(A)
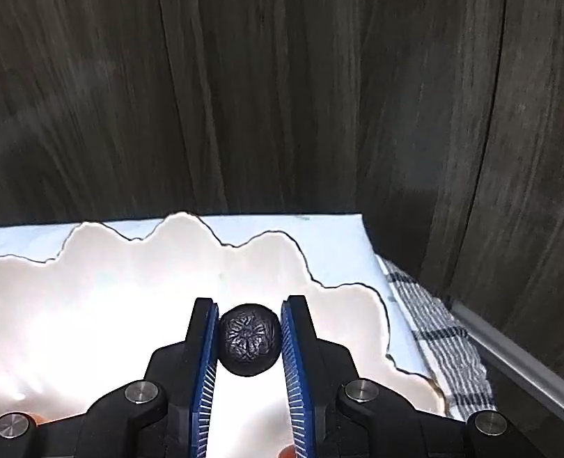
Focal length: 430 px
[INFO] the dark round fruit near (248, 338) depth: 116 millimeters
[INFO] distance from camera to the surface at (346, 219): 347 millimeters
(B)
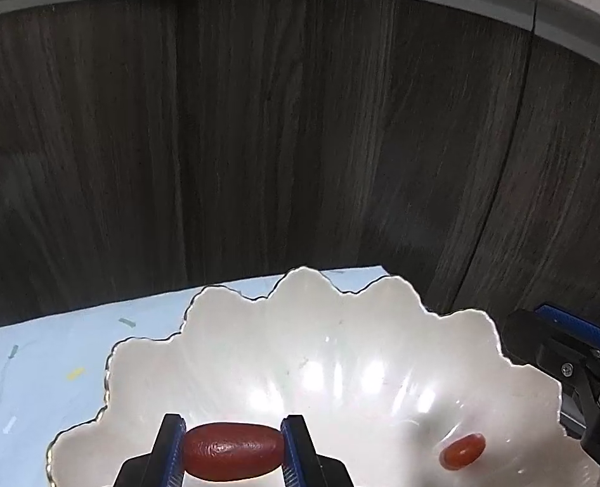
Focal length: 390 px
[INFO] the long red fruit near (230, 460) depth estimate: 95 millimeters
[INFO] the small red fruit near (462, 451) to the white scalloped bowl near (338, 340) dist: 110 millimeters
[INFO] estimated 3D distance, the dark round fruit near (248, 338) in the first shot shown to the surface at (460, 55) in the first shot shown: 220 millimeters
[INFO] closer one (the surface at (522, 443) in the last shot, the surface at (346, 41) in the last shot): the surface at (522, 443) in the last shot
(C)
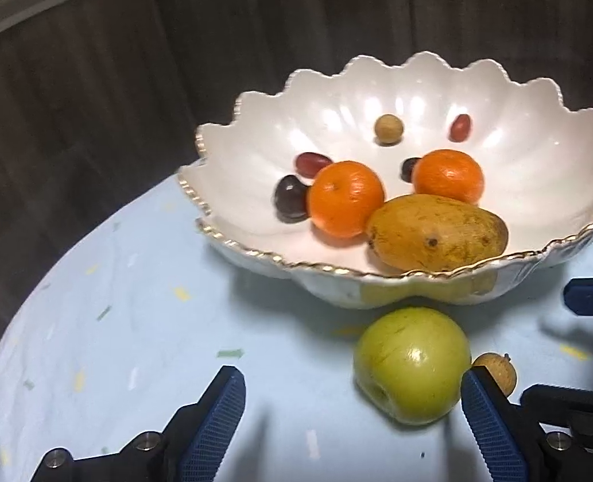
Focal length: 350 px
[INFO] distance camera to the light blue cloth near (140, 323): 219 millimeters
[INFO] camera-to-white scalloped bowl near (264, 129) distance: 287 millimeters
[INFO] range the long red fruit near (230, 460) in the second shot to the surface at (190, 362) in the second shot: 116 millimeters
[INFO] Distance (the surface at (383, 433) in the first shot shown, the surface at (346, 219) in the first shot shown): 285 millimeters
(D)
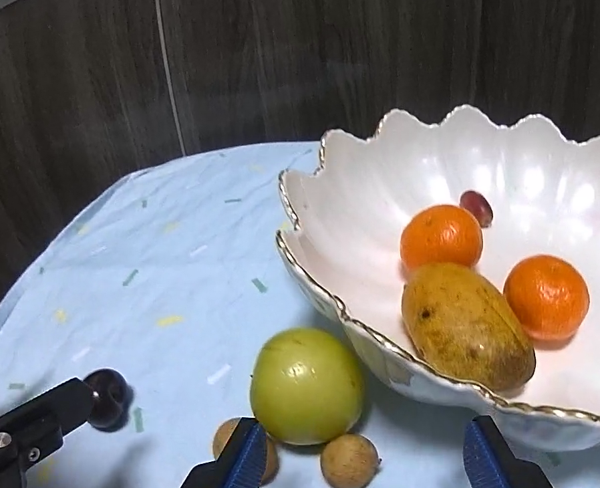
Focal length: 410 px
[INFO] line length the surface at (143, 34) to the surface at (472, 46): 466 millimeters
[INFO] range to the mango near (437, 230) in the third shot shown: 158 millimeters
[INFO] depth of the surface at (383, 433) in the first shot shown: 67 millimeters
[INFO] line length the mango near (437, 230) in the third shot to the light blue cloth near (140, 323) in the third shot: 194 millimeters
